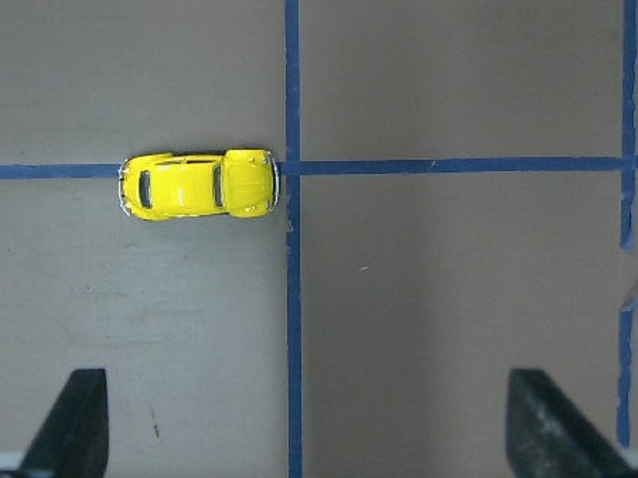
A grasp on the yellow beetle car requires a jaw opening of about 4.2 cm.
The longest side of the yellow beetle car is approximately 11.2 cm.
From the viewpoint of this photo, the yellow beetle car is 44.5 cm away.
